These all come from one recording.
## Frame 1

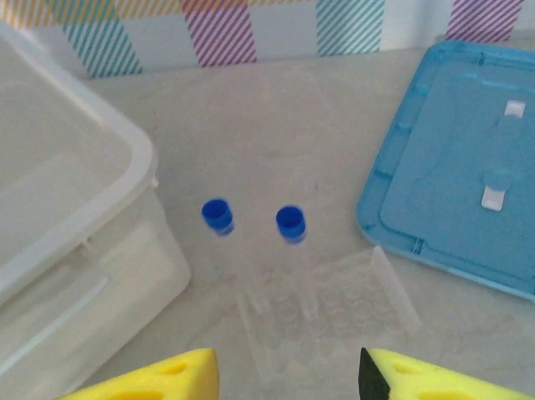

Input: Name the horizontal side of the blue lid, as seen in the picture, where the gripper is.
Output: left
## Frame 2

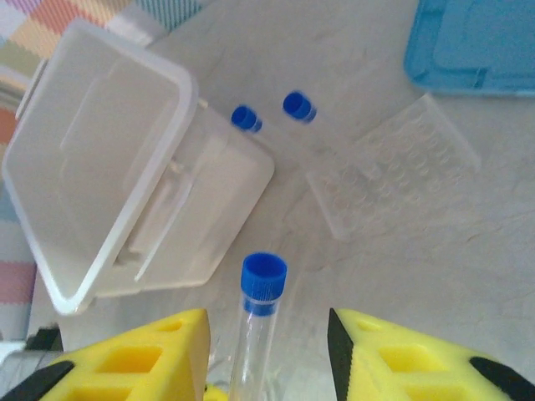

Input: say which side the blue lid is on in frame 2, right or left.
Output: right
